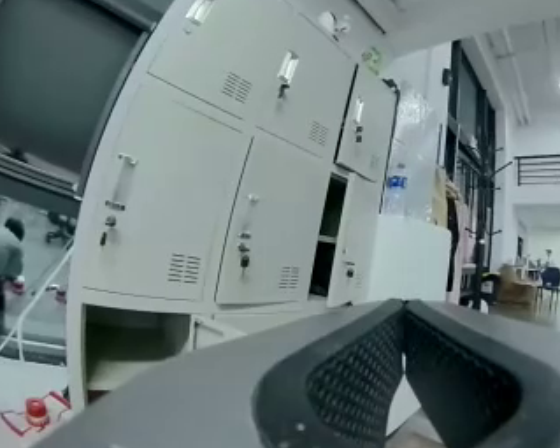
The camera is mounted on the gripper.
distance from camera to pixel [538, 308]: 121 inches
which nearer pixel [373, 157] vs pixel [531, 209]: pixel [373, 157]
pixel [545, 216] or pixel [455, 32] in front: pixel [455, 32]
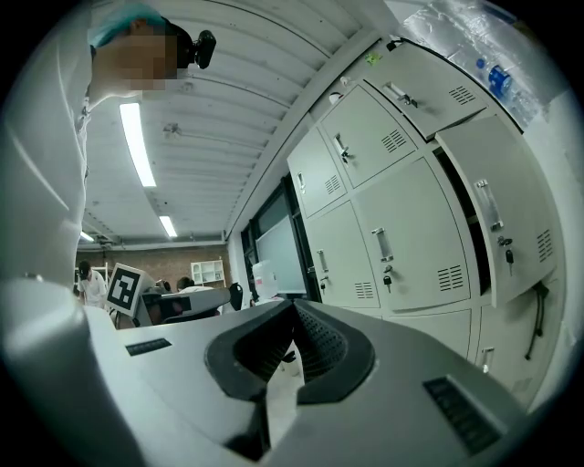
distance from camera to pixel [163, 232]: 121 inches
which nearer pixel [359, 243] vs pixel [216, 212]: pixel [359, 243]
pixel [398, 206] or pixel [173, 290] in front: pixel [398, 206]
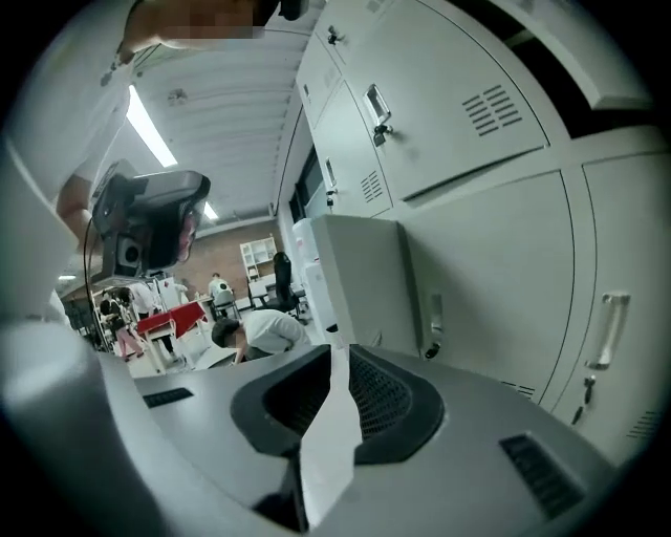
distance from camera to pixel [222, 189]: 108 inches
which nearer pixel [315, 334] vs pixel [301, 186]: pixel [315, 334]
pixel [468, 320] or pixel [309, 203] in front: pixel [468, 320]
